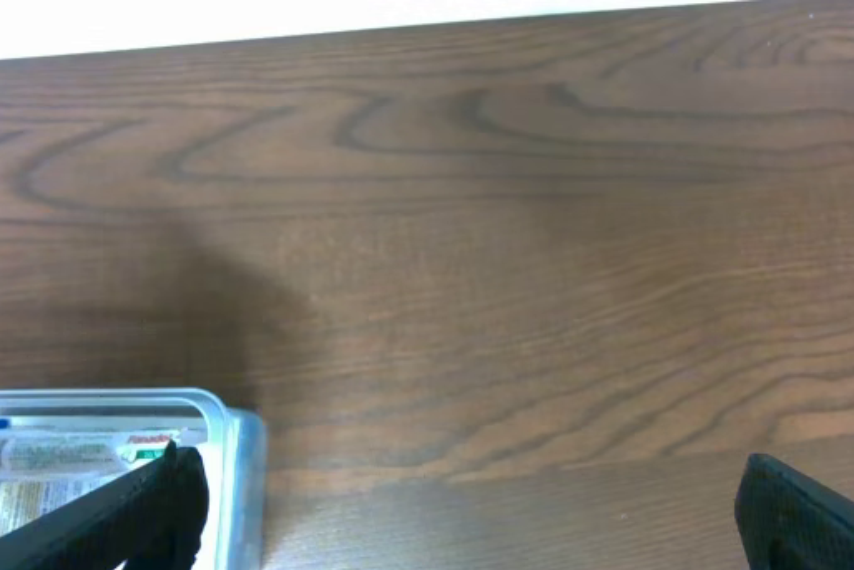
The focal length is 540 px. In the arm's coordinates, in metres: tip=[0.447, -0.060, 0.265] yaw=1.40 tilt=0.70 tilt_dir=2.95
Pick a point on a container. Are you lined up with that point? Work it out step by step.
Container: at (233, 449)
Where the gripper would land if it went straight down: (465, 458)
Error right in the image ~ -0.136 m
Error up in the image ~ 0.004 m
Image right, in the arm's axes = (cos(yaw), sin(yaw)) = (cos(1.40), sin(1.40)) = (0.170, 0.985)
Image up, in the arm's axes = (-sin(yaw), cos(yaw)) = (-0.985, 0.170)
Move = error right * image right + error up * image up = -0.136 * (0.170, 0.985) + 0.004 * (-0.985, 0.170) = (-0.027, -0.133) m
Goal = tip + move = (0.447, -0.060) + (-0.027, -0.133) = (0.420, -0.193) m
Length of the move = sqrt((-0.027)**2 + (-0.133)**2) = 0.136 m
Lined up (within 0.02 m)? 0.136 >= 0.02, so no
